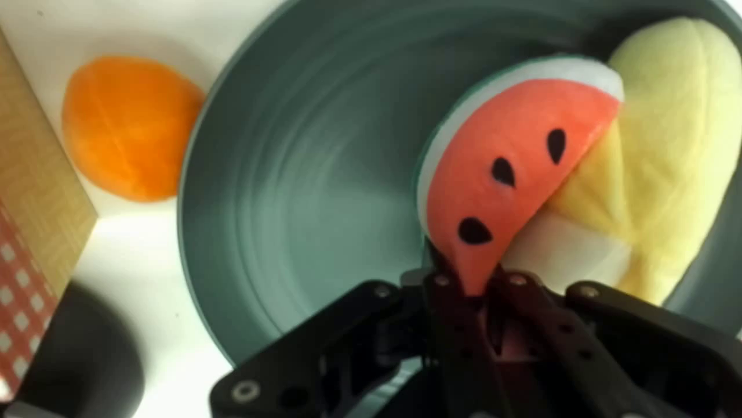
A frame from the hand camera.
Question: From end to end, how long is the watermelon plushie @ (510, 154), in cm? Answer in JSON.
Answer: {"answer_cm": 7.8}

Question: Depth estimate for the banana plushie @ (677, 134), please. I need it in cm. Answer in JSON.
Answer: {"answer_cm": 14.5}

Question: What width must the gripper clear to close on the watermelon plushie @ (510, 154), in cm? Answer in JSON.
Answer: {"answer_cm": 4.4}

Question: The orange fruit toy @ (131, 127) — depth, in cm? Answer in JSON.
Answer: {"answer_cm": 15.6}

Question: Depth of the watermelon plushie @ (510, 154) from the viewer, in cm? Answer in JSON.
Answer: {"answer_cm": 13.7}

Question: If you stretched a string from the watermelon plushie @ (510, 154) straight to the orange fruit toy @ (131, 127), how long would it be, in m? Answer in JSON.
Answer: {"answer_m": 0.135}

